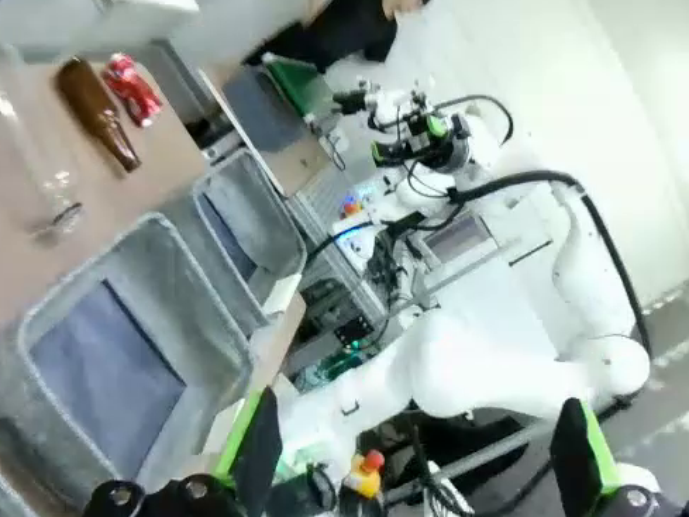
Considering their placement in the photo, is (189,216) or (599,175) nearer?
(189,216)

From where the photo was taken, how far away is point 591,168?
2.481m

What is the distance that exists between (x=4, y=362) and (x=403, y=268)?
1.208m

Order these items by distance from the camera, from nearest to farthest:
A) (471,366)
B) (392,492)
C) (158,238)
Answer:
1. (158,238)
2. (471,366)
3. (392,492)

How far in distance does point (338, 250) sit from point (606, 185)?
1951 millimetres

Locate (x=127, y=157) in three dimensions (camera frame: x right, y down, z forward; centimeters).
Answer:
(-31.4, -14.9, 68.8)

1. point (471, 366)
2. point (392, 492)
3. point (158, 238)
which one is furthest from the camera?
point (392, 492)

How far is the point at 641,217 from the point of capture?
100.05 inches

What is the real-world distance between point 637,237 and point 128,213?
272.6 cm

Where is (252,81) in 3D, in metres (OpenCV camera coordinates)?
(-0.277, -0.532, 1.459)

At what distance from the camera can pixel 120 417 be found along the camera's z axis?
1.494 feet

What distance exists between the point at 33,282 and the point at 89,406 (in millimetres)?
147

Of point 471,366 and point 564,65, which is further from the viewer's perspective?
point 564,65

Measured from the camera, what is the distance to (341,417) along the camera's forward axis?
0.778 meters

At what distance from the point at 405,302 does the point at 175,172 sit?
74.5 cm

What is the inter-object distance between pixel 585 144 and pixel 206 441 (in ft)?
8.339

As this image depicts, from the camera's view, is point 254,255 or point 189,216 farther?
point 254,255

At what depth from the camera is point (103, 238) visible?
0.600 meters

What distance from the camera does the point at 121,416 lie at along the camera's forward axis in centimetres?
45.8

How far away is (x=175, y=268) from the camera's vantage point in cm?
52.1

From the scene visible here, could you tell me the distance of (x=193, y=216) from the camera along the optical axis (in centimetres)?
57.2

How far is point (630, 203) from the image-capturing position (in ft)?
8.275

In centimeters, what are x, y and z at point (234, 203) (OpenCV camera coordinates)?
(-17.2, -8.7, 78.5)
